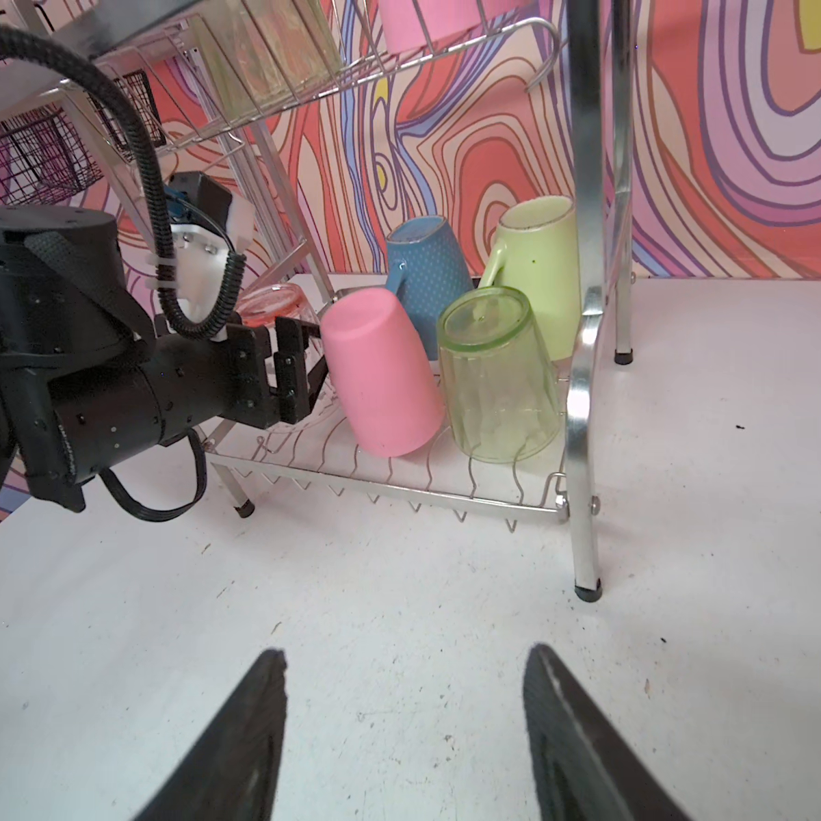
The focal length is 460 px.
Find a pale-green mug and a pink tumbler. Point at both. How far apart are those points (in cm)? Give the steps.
Pale-green mug: at (535, 246), depth: about 33.4 cm
Pink tumbler: at (380, 371), depth: about 31.9 cm
Gap across the image: about 14.2 cm
Depth gap = 33.4 - 31.9 = 1.5 cm
Distance = sqrt(gap across the image^2 + depth gap^2) = sqrt(14.2^2 + 1.5^2) = 14.3 cm
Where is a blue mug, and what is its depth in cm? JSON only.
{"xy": [430, 280], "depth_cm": 39.0}
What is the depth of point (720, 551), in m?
0.287
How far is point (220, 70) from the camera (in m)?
0.260
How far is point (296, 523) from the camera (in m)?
0.414
